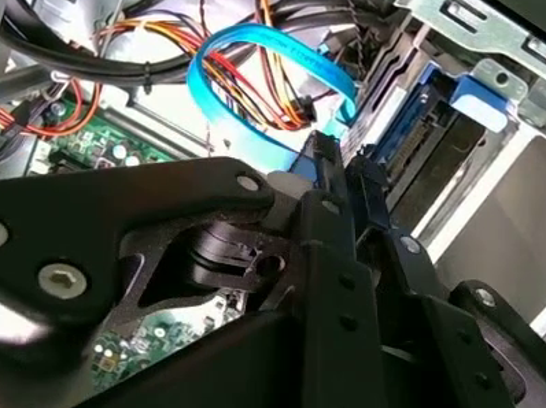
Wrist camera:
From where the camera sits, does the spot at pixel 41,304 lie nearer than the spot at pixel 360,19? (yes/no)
Yes

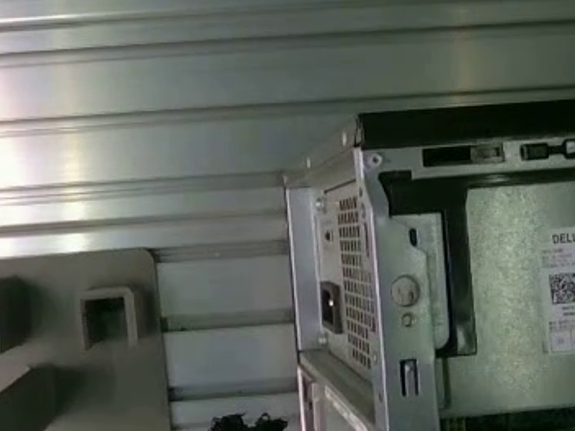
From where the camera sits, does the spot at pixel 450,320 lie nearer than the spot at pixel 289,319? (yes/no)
Yes

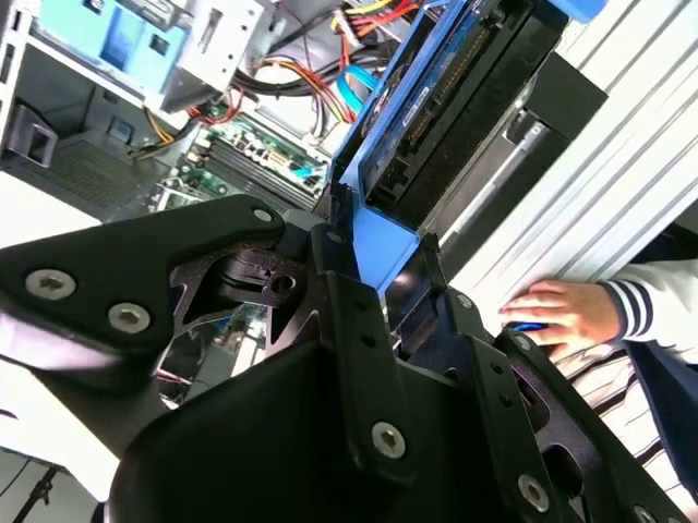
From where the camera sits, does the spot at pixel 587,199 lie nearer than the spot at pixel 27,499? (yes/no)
Yes

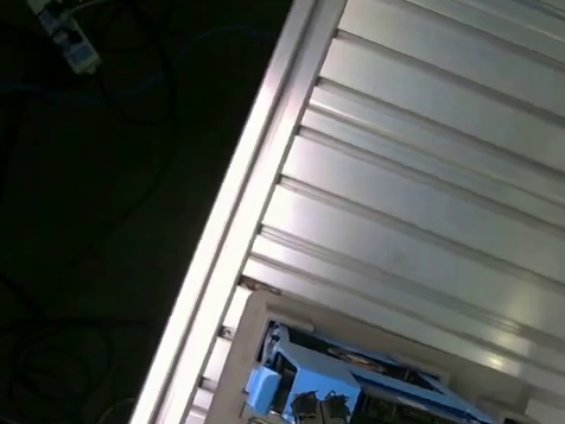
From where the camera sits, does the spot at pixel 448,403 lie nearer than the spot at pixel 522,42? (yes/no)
Yes

